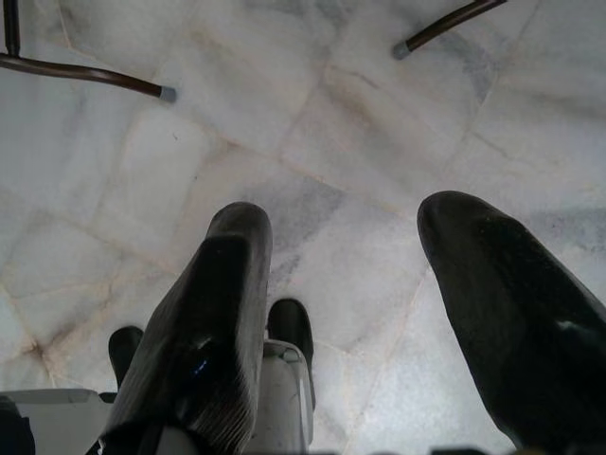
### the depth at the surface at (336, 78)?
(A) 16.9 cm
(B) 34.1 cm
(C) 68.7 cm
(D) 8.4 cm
(C)

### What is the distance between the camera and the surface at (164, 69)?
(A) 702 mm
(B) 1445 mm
(A)

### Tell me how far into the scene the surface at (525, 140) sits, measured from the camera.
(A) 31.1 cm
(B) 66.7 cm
(B)

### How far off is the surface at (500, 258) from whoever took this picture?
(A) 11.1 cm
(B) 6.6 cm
(B)

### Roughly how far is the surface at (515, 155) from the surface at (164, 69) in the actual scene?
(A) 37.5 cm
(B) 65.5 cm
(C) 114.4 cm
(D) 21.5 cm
(B)

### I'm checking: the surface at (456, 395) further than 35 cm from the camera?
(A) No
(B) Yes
(B)

